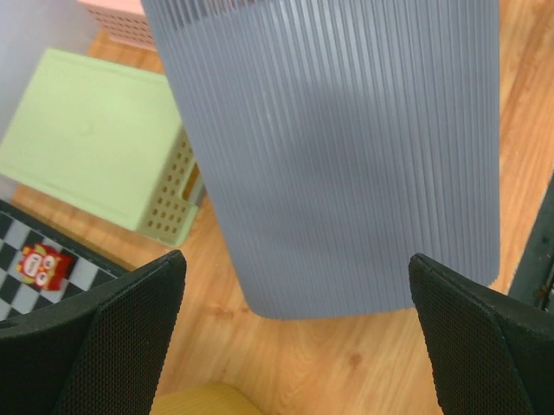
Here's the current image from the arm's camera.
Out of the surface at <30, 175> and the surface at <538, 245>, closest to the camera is the surface at <538, 245>.
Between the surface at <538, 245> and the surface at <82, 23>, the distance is 72.2 centimeters.
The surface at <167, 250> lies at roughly 50.9 centimeters from the camera.
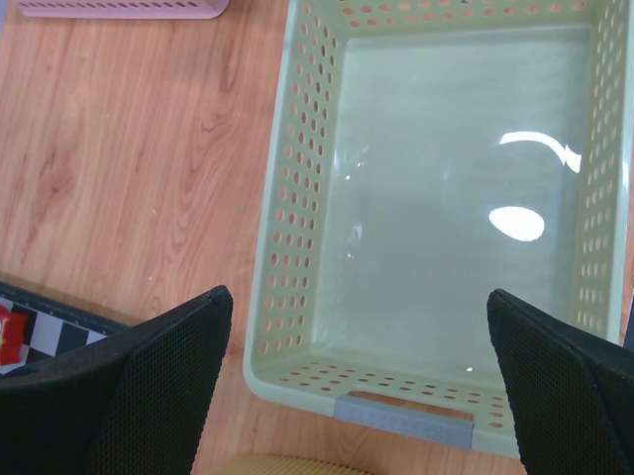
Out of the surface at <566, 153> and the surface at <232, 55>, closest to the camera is the surface at <566, 153>.
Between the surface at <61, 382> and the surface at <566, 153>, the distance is 31.6 centimeters.
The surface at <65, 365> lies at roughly 8.4 centimeters from the camera.
